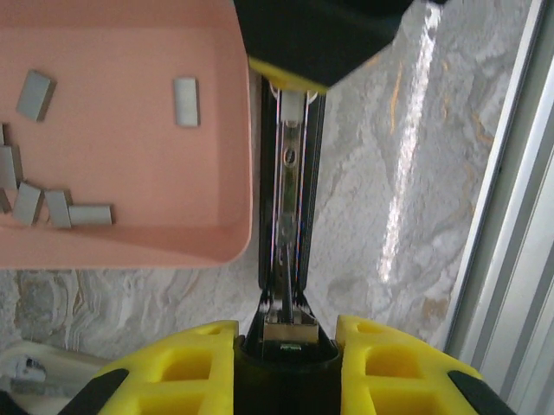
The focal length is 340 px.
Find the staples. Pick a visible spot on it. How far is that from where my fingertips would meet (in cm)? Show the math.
Where the fingertips would meet: at (286, 335), depth: about 9.3 cm
Staples: at (185, 101), depth: about 19.1 cm
Forward = object depth - fingertip depth = 19.1 - 9.3 = 9.8 cm
Right of the fingertips: about -5.5 cm
Down from the fingertips: about -9.5 cm
Straight-line distance = sqrt(forward^2 + right^2 + down^2) = sqrt(9.8^2 + (-5.5)^2 + (-9.5)^2) = 14.7 cm
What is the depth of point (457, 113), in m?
0.199
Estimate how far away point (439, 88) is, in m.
0.195
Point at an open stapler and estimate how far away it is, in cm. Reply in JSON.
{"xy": [290, 173], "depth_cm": 19.3}
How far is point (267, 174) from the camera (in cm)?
19.5
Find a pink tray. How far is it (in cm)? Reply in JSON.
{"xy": [139, 146], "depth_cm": 20.1}
